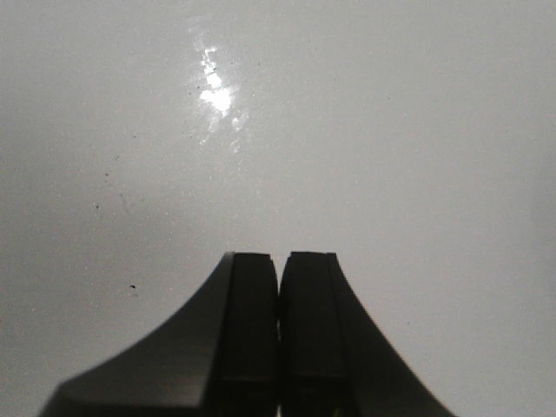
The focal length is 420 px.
which is nearer, point (301, 45) or point (238, 307)
A) point (238, 307)
B) point (301, 45)
A
which is nearer, point (471, 359) or point (471, 21)
A) point (471, 21)
B) point (471, 359)
B
For this image, determine the depth of point (243, 91).
A) 18 centimeters
B) 47 centimeters
C) 29 centimeters
C
Check: point (37, 179) nearer than 10 centimeters to camera?
A) Yes
B) No
B
how far away is point (471, 359) from point (243, 91)
A) 87 centimeters
B) 22 centimeters
C) 11 centimeters
D) 43 centimeters
B
How far off is point (397, 170) from whoever took this picture?
A) 100 centimeters
B) 28 centimeters
C) 43 centimeters
D) 65 centimeters
B
